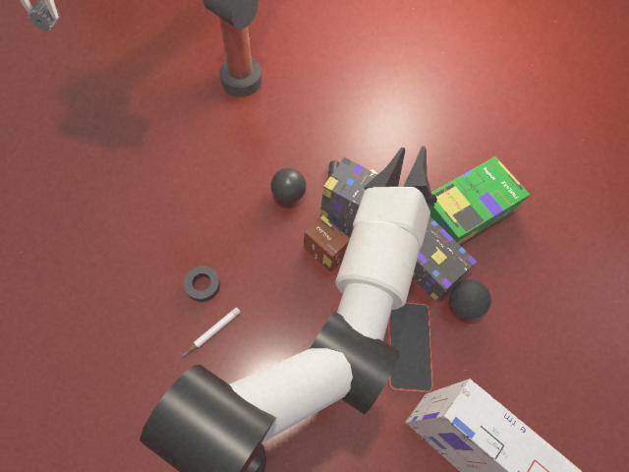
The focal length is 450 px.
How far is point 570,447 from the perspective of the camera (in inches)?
27.71

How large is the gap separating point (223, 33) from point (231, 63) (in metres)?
0.068

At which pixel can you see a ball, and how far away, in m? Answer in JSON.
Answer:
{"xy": [288, 185], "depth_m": 0.806}

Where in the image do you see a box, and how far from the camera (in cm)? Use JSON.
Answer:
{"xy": [477, 200], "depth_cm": 81.1}

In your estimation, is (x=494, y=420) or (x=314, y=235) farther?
(x=314, y=235)

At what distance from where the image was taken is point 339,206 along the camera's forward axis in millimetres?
745

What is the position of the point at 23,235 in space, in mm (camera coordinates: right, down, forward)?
(-527, -1, 811)

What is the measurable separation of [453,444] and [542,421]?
0.221 metres

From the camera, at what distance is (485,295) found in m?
0.734

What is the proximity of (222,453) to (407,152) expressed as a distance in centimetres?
74.5

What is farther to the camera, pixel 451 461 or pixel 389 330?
pixel 389 330

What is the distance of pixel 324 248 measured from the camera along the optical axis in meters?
0.751

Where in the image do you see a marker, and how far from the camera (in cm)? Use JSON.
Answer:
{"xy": [213, 329], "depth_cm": 74.4}

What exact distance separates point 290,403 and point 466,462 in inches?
15.42

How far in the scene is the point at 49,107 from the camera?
931mm

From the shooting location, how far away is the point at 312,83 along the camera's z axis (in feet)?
3.245

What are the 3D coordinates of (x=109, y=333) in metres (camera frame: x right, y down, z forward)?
(-0.341, 0.163, 0.745)

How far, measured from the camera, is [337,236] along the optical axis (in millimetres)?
761

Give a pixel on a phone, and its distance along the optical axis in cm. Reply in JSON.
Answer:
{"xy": [413, 348], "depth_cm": 74.9}

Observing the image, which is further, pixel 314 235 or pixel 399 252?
pixel 314 235

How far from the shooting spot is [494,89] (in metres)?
1.004
